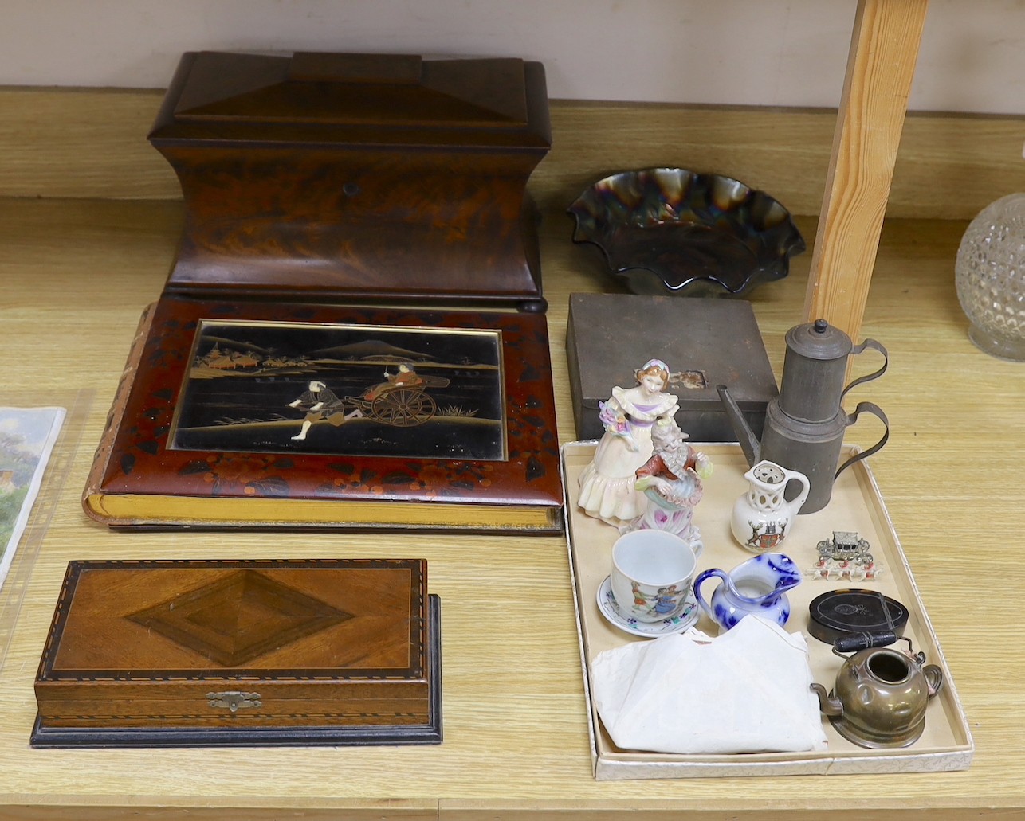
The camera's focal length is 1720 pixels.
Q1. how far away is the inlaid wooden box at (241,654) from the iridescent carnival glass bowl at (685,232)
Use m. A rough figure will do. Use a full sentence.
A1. The actual distance between the iridescent carnival glass bowl at (685,232) and the inlaid wooden box at (241,654) is close to 0.7 meters.

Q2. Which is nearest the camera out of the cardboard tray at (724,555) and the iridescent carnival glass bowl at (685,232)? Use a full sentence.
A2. Of the iridescent carnival glass bowl at (685,232) and the cardboard tray at (724,555), the one nearer the lens is the cardboard tray.

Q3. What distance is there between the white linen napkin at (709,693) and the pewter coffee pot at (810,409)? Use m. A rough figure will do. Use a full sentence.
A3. The real-world distance between the white linen napkin at (709,693) and the pewter coffee pot at (810,409) is approximately 0.3 meters.

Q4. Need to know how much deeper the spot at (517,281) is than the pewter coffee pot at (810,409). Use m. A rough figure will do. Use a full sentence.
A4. With the pewter coffee pot at (810,409) set to zero depth, the spot at (517,281) sits at 0.2 meters.

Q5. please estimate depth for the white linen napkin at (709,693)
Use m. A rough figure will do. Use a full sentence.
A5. The depth at the white linen napkin at (709,693) is 1.2 meters.

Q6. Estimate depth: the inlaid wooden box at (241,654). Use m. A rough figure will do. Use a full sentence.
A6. The z-distance from the camera to the inlaid wooden box at (241,654) is 1.2 meters.

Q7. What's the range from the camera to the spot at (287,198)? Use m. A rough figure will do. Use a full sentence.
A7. Looking through the camera, the spot at (287,198) is about 1.6 meters away.

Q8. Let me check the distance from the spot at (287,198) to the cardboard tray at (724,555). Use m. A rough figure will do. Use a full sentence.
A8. From the spot at (287,198) to the cardboard tray at (724,555) it is 0.5 meters.

